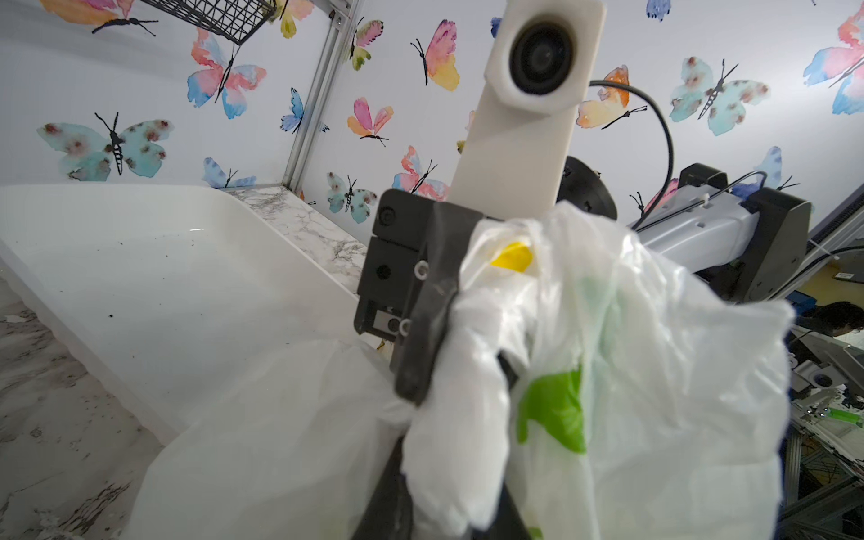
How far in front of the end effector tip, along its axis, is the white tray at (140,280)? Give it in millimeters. 254
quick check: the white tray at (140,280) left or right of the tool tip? left
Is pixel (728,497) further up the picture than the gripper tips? no
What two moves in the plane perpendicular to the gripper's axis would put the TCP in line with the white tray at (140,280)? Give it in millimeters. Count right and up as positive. (-350, -78)
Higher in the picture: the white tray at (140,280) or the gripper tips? the white tray at (140,280)
